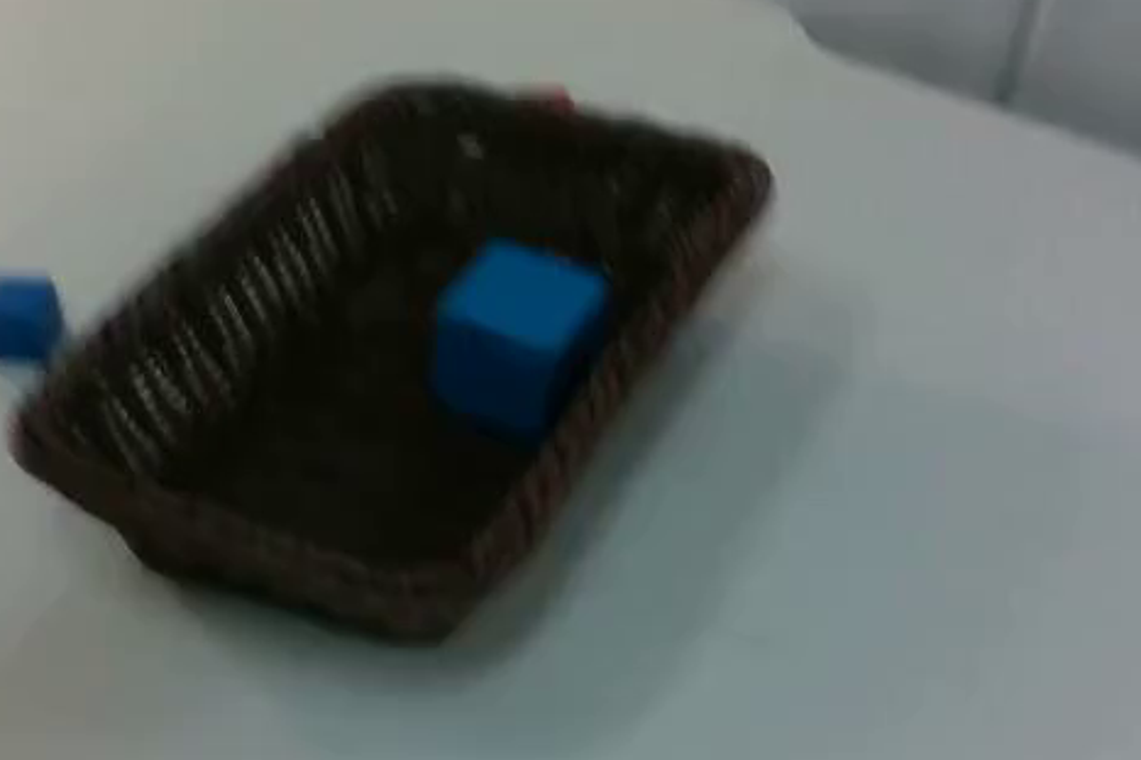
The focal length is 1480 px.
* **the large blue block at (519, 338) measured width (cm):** 5.6
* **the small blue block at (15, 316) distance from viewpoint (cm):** 62.8
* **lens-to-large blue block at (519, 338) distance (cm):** 53.5
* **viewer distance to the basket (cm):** 61.4
